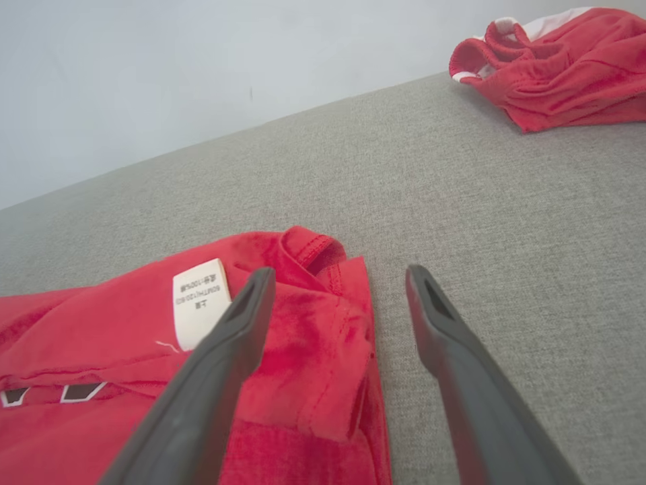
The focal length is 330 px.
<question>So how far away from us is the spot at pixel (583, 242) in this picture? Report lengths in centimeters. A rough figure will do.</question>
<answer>15cm</answer>
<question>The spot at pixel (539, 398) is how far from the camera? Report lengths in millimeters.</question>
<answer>109mm</answer>
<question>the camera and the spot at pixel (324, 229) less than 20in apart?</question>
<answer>yes</answer>
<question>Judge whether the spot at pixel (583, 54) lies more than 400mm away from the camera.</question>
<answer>no</answer>
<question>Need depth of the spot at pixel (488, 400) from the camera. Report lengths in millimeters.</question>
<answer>60mm</answer>
